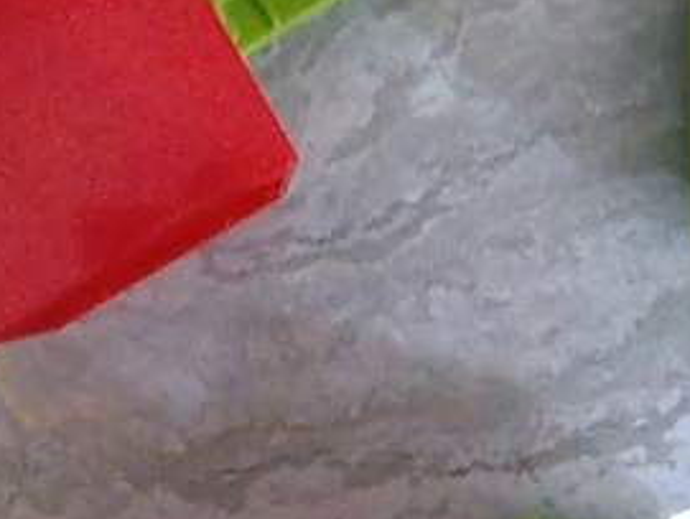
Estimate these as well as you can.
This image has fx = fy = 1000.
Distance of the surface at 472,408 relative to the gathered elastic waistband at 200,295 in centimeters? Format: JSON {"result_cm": null}
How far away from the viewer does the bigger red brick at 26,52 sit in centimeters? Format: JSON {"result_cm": 8.3}
